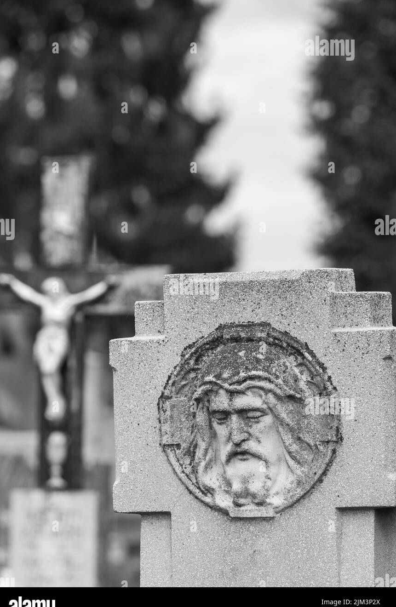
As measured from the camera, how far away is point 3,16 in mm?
22764

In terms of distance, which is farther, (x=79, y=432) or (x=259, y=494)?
(x=79, y=432)

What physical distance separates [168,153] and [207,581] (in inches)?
711

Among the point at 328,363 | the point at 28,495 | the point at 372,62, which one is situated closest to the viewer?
the point at 328,363

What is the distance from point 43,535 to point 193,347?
613 cm

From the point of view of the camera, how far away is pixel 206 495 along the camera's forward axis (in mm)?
4864

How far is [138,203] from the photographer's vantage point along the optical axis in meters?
22.4

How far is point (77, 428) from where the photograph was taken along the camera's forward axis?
35.6 ft

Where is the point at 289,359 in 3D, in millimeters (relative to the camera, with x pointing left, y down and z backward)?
(-365, 224, -4770)

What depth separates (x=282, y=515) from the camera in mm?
4775

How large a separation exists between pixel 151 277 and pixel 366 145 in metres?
10.9

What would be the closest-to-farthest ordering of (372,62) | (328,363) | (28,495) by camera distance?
1. (328,363)
2. (28,495)
3. (372,62)

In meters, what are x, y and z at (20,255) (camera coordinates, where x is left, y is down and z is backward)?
(3.24, -0.87, -21.78)

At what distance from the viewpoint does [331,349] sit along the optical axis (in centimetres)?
470

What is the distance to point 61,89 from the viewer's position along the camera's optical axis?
22511mm

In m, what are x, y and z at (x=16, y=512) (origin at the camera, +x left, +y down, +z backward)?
(1.64, 1.89, -10.74)

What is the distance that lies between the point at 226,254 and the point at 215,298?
55.3ft

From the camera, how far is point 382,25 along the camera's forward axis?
21.4 metres

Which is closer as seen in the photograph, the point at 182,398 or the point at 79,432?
the point at 182,398

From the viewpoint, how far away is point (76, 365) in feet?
35.9

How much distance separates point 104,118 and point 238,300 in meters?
17.6

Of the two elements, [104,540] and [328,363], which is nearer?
[328,363]

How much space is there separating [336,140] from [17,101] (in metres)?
5.93
